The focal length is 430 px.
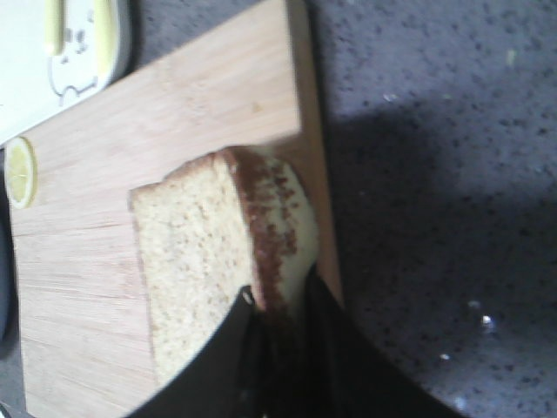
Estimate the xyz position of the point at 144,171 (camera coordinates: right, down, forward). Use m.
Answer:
(-0.075, -0.016, 0.246)

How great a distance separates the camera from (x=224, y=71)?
0.654 ft

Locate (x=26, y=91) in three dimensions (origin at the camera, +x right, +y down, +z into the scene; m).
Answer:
(-0.220, -0.095, 0.382)

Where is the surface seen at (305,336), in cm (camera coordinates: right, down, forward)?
(0.6, 3.1, 9.5)

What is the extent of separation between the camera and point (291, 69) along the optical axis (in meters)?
0.174

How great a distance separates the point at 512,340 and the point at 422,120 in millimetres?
80

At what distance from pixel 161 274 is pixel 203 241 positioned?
0.134 feet

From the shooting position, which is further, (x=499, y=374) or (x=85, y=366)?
(x=85, y=366)

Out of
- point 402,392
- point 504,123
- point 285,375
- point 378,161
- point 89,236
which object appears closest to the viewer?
point 402,392

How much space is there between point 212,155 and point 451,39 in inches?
3.84

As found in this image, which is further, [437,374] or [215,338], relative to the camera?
[437,374]

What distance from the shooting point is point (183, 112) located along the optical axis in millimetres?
221

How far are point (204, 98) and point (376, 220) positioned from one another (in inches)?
4.03

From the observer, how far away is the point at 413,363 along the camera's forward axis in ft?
0.532

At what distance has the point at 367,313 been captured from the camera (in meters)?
0.174

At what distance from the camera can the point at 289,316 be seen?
9.5 centimetres

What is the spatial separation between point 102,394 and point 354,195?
223 mm

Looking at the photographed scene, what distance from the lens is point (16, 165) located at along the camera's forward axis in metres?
0.353

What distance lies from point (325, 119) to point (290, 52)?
0.031 metres

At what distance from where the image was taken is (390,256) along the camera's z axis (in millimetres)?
167

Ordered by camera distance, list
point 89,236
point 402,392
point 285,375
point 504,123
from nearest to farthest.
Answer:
point 402,392 < point 285,375 < point 504,123 < point 89,236

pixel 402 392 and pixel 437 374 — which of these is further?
pixel 437 374

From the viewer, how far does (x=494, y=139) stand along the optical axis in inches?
5.63
